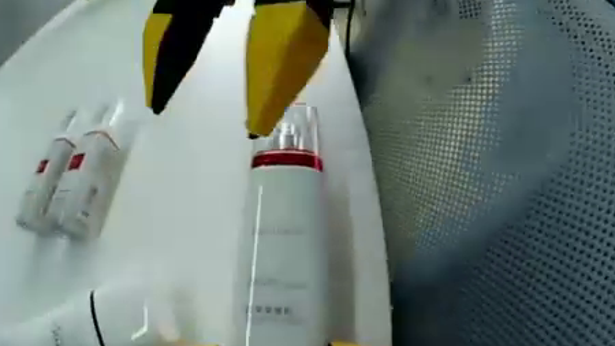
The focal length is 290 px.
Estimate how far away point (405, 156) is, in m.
0.16
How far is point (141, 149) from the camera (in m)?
0.21
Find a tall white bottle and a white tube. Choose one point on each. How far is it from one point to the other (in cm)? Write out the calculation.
Tall white bottle: at (279, 338), depth ≈ 9.4 cm
White tube: at (115, 326), depth ≈ 11.8 cm
Difference in the image plane ≈ 7.8 cm
Depth difference = 11.8 - 9.4 = 2.4 cm
Straight-line distance = √(difference in the image plane² + depth difference²) = √(7.8² + 2.4²) = 8.2 cm
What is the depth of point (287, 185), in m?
0.13
